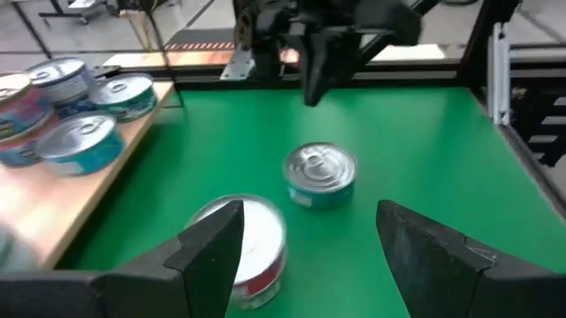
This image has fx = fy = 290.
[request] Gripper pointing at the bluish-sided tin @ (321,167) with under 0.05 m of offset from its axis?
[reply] No.
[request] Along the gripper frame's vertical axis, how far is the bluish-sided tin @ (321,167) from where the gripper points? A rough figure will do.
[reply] You'd move 6 cm down.
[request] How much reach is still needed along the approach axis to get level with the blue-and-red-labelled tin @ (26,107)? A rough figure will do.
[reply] The blue-and-red-labelled tin @ (26,107): 23 cm.
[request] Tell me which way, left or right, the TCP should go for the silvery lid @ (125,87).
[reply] Hmm, left.
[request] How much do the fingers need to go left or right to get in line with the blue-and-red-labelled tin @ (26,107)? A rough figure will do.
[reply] Roughly 31 cm to the left.
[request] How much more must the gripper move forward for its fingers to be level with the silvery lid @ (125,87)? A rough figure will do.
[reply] I'd say 33 cm.
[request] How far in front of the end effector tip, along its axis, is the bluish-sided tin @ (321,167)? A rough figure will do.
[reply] Something like 21 cm.
